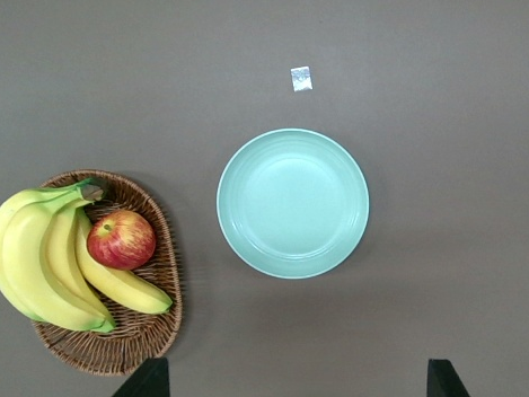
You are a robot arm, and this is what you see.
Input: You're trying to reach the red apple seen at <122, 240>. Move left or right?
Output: left
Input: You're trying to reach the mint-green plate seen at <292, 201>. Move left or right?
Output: left
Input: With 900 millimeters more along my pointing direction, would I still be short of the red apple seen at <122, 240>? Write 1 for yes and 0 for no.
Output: 0
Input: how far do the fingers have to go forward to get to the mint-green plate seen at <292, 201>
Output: 43.0 centimeters
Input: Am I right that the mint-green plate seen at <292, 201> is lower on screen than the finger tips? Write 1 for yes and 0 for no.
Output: 0
